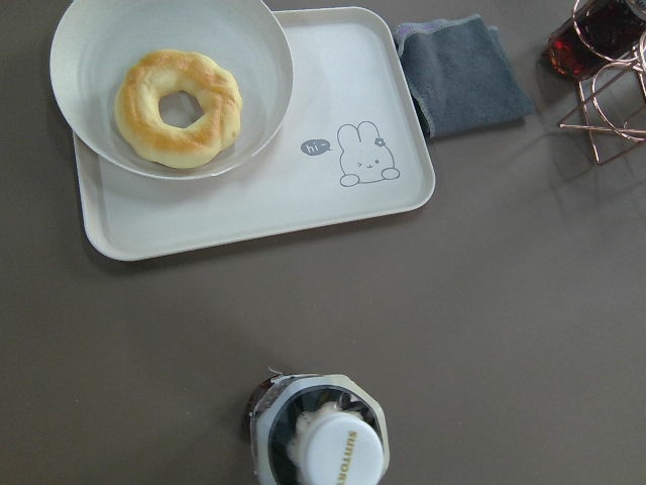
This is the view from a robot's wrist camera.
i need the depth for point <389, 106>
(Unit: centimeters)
approx. 45.4cm
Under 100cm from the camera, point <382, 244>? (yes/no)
yes
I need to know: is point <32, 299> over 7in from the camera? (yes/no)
yes
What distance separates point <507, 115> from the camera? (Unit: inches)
approx. 18.2in
